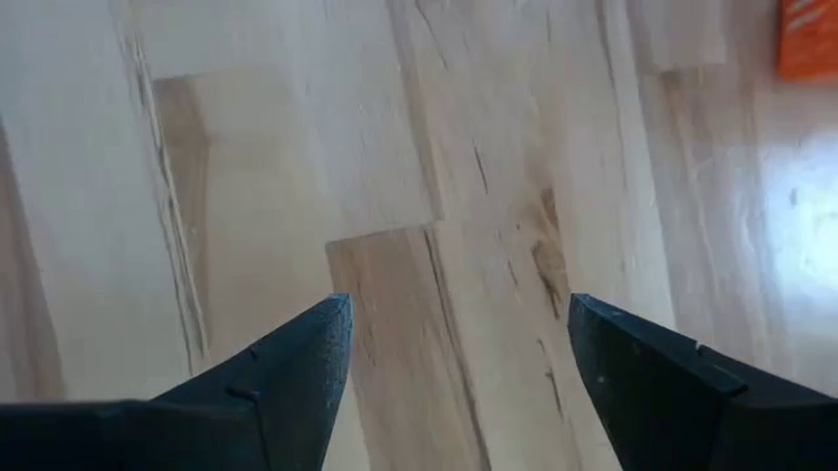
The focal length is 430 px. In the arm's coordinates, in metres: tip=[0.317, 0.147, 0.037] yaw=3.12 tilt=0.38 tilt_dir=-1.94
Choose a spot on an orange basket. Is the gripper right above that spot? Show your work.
Orange basket: at (807, 64)
Where the gripper would land: (435, 288)
Error right in the image: about 0.146 m
Error up in the image: about 0.086 m
Image right, in the arm's axes = (cos(yaw), sin(yaw)) = (cos(3.12), sin(3.12)) = (-1.000, 0.022)
Image up, in the arm's axes = (-sin(yaw), cos(yaw)) = (-0.022, -1.000)
Move = error right * image right + error up * image up = 0.146 * (-1.000, 0.022) + 0.086 * (-0.022, -1.000) = (-0.148, -0.083) m
New position = tip + move = (0.317, 0.147) + (-0.148, -0.083) = (0.169, 0.064) m
Length of the move = sqrt((-0.148)^2 + (-0.083)^2) = 0.170 m
Lined up (within 0.02 m)? 0.170 >= 0.02, so no
